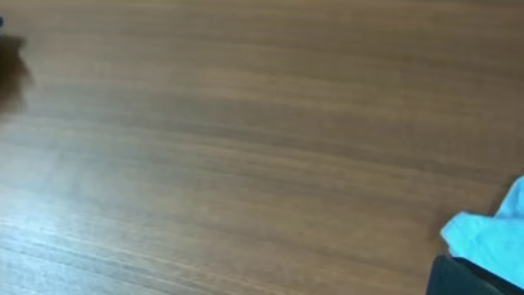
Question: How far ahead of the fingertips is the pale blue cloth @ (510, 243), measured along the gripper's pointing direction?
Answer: 23.9 centimeters

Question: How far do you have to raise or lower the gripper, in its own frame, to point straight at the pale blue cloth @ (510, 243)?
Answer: down by 20.0 centimeters

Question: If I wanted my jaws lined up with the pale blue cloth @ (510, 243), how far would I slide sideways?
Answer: right by 24.5 centimeters

